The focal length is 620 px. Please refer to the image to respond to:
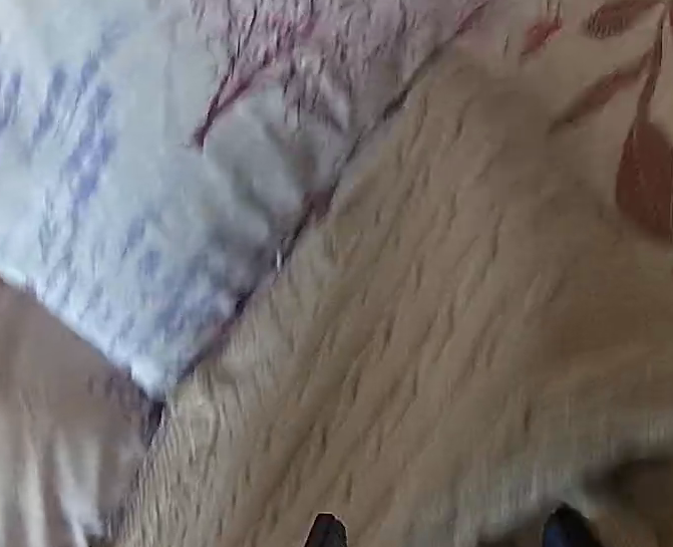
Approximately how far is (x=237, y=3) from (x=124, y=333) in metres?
0.17

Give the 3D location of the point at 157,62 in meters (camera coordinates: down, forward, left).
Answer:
(-0.079, 0.214, 0.068)

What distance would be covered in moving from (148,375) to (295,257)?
12.0 cm

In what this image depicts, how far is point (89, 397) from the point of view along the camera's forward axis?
1.106 ft

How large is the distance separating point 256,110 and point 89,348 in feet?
0.62

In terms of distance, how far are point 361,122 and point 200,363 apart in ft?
0.46

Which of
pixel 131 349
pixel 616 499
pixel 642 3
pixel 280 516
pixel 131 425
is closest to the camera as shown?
pixel 616 499

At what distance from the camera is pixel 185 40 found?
0.21 m

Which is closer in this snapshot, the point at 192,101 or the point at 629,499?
the point at 629,499

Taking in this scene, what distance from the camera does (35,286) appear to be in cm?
29.1

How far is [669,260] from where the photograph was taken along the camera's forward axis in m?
0.12

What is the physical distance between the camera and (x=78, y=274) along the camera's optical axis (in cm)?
27.4

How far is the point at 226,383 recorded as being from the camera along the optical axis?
0.903ft

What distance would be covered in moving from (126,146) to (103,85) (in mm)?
26

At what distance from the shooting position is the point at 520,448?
0.11 m

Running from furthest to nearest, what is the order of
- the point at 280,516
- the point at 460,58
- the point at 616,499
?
the point at 460,58, the point at 280,516, the point at 616,499

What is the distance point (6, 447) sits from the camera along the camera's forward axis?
1.087 ft

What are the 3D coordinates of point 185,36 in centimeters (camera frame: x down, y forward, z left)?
(-8.6, 20.8, 5.7)

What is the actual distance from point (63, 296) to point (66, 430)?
97mm

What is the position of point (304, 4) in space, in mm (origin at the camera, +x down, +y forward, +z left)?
(-92, 198, 14)

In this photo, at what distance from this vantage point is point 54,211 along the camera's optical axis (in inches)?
10.18

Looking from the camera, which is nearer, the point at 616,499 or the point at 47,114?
the point at 616,499
